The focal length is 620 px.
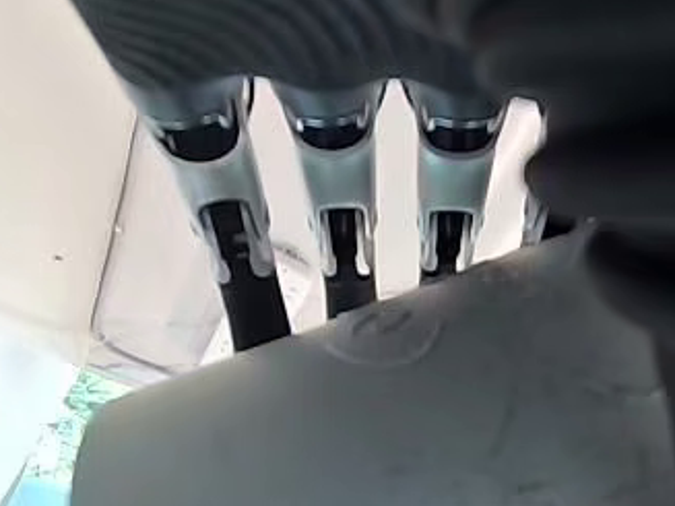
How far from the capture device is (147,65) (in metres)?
0.10

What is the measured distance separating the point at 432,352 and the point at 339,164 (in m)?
0.06

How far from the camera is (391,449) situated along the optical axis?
0.291ft

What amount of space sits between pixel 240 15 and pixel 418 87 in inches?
1.70

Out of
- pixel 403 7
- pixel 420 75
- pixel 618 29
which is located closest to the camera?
pixel 618 29

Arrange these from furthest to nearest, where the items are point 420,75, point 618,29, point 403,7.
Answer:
point 420,75
point 403,7
point 618,29

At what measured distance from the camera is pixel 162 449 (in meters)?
0.10

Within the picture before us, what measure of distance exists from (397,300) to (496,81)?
5.0 cm

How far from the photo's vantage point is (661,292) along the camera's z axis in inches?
2.22

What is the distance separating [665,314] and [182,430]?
74 mm

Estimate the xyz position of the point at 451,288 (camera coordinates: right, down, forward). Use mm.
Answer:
(19, 6, 103)

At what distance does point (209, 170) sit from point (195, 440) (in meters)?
0.05

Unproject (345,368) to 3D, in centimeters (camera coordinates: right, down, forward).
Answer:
(0.1, 1.8, 9.8)

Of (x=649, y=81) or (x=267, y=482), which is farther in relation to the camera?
(x=267, y=482)

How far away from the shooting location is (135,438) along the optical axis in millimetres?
100

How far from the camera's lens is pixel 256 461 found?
0.09 meters

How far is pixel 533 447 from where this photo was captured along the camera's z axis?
0.274 ft

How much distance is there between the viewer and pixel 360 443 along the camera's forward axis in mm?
90

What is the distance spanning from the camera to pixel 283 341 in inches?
4.35

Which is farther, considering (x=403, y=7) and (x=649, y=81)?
(x=403, y=7)

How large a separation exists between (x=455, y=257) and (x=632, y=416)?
0.270 feet

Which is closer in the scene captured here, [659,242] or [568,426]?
[659,242]

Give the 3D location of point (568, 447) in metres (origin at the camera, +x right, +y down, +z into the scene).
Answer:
(0.033, 0.027, 0.082)
